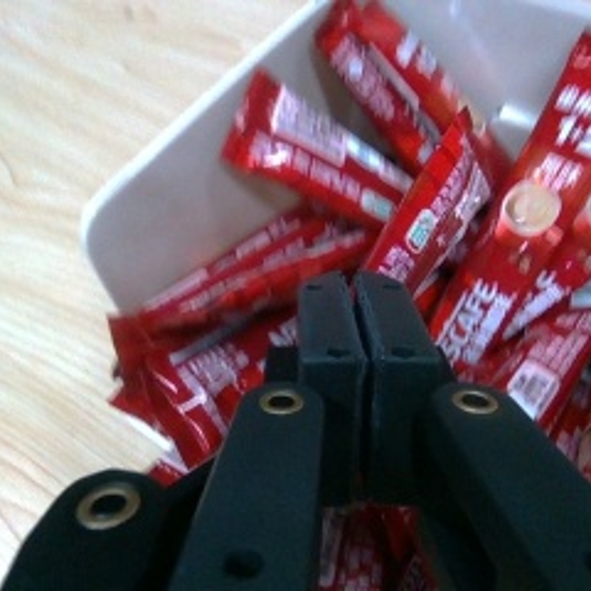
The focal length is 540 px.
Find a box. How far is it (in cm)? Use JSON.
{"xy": [178, 205], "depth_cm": 14.4}
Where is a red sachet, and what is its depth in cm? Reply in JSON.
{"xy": [286, 144], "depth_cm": 15.1}
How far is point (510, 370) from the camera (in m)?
0.15
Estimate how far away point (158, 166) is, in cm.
13.4
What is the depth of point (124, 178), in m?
0.13
